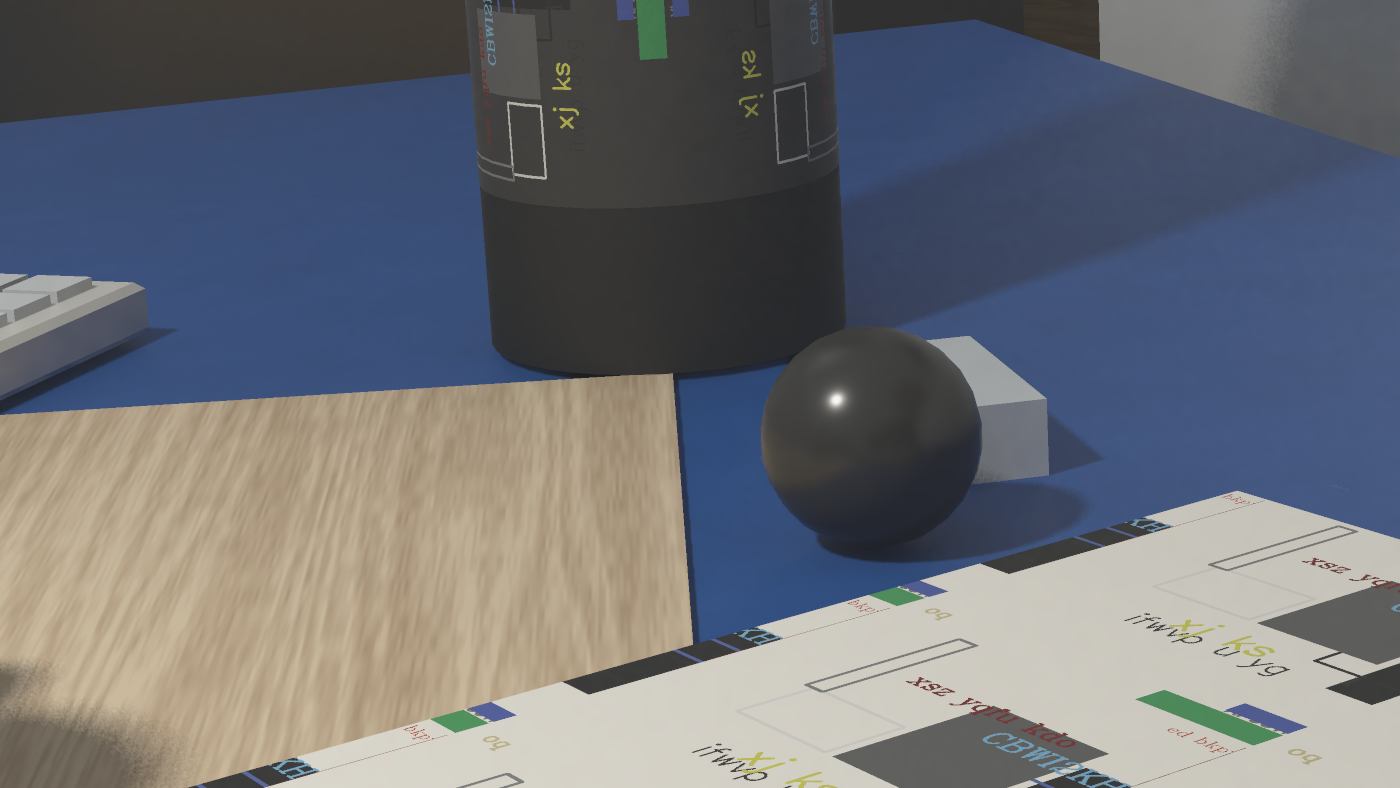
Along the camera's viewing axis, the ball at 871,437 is 592 millimeters out.
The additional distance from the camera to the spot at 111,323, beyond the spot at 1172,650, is 337 millimeters.
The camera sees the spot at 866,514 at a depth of 598 millimeters.
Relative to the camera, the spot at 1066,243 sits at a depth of 863 millimeters.
